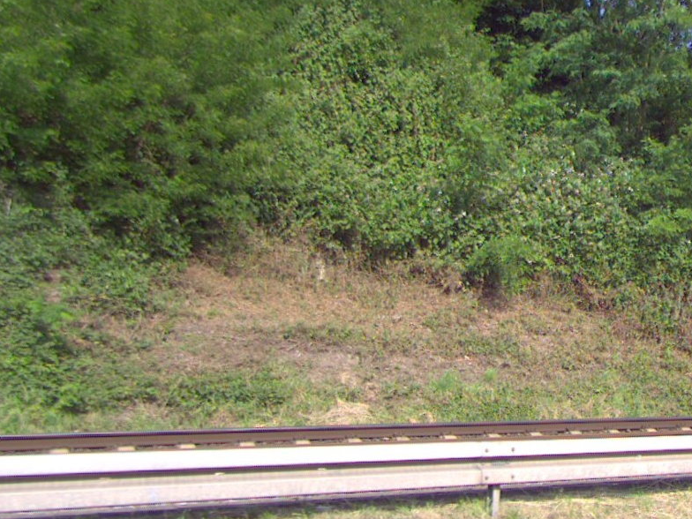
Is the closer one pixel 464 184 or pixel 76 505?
pixel 76 505

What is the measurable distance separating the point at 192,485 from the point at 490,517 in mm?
2056

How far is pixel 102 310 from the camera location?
14.6m

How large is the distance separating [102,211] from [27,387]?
4048 millimetres

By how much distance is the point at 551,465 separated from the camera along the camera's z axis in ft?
21.5

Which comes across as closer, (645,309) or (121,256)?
(121,256)

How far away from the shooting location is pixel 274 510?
5.88 meters

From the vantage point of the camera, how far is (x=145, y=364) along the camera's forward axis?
45.0ft

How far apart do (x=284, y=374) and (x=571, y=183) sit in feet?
29.8

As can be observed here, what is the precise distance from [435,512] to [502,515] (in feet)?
1.60

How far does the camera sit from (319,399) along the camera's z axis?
13816 mm

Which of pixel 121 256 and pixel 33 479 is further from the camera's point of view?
pixel 121 256

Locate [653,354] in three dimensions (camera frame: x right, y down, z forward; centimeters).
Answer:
(617, 177, 1670)

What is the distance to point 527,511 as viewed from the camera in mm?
6196

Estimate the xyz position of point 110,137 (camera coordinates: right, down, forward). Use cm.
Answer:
(-369, -185, 1560)

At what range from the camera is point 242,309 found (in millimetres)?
15567

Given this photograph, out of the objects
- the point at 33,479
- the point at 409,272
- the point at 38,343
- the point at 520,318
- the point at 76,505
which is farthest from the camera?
the point at 409,272

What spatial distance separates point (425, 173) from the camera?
2014cm

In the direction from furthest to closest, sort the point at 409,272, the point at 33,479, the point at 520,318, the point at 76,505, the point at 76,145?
the point at 409,272, the point at 520,318, the point at 76,145, the point at 76,505, the point at 33,479

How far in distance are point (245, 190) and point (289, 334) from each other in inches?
163

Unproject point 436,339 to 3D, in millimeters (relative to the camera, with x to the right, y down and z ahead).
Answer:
(1648, 1381, 15936)

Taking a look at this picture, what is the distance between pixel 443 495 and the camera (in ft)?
20.9

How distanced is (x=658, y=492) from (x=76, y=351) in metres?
9.17
